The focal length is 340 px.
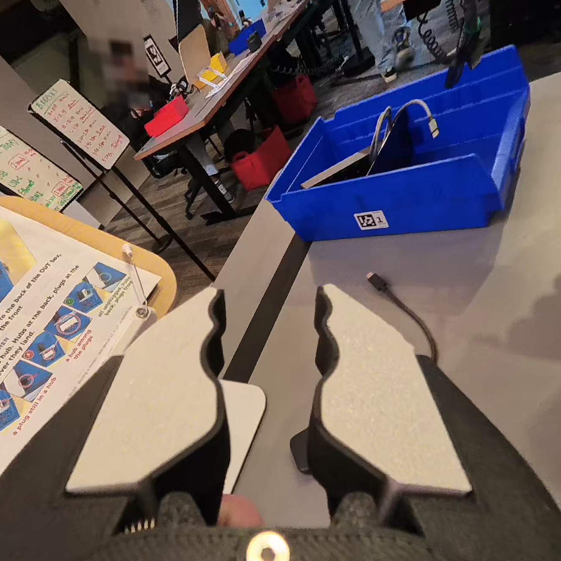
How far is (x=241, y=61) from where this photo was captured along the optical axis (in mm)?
2743

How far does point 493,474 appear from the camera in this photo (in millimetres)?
61

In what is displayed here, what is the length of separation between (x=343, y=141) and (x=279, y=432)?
1.647 feet

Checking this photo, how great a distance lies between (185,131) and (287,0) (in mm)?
2491

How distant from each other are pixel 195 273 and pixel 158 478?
2517 mm

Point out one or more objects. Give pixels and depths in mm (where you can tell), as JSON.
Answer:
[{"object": "grey cable", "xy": [421, 104]}, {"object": "blue bin", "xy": [415, 183], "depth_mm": 399}]

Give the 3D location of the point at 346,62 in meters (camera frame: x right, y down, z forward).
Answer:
(0.639, -2.093, 3.663)

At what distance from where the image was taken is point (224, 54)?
10.653 ft

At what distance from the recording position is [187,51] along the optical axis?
235.4 centimetres

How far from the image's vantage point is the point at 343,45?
4233mm

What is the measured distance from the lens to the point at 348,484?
0.211 ft

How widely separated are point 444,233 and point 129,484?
0.456 m

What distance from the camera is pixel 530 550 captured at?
0.162 ft

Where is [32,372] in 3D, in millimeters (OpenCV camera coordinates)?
(-210, 80, 275)

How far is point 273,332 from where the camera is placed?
0.471m
